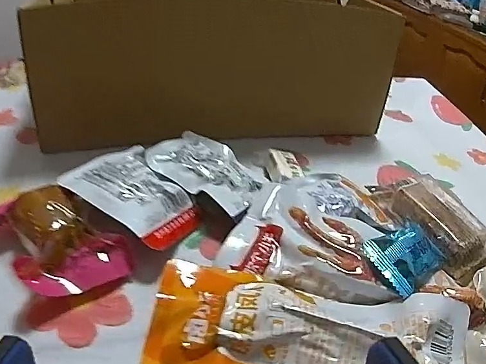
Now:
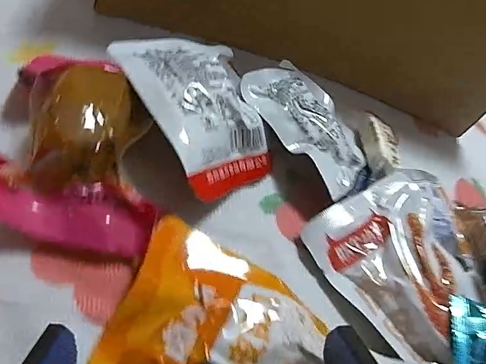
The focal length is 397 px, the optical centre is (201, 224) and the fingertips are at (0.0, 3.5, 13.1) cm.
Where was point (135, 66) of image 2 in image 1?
[79, 185]
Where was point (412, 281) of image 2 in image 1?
[318, 257]
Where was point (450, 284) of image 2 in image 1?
[354, 239]
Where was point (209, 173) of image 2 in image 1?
[156, 232]
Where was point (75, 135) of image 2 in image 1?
[54, 227]
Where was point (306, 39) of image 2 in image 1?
[208, 113]
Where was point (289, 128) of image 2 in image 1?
[187, 177]
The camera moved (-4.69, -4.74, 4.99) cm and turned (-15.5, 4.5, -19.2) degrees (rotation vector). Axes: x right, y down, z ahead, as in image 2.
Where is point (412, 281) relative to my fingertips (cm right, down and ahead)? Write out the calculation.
Match in image 1: (318, 257)
Lens distortion: too large to triangulate
Depth by eye ~ 15.7 cm
Right of the camera ~ 9.3 cm
Down from the camera ~ 2.5 cm
Offset = (right, down, depth) - fingertips = (9.3, 2.5, 15.7) - (0.0, 3.5, 13.1) = (9.3, -1.0, 2.6) cm
Would the fingertips close on that exact spot? no
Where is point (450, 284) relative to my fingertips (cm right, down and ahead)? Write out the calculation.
Match in image 1: (354, 239)
Lens distortion: too large to triangulate
Depth by eye ~ 16.0 cm
Right of the camera ~ 11.8 cm
Down from the camera ~ 2.8 cm
Offset = (right, down, depth) - fingertips = (11.8, 2.8, 16.0) - (0.0, 3.5, 13.1) = (11.8, -0.7, 2.9) cm
Would the fingertips close on that exact spot? no
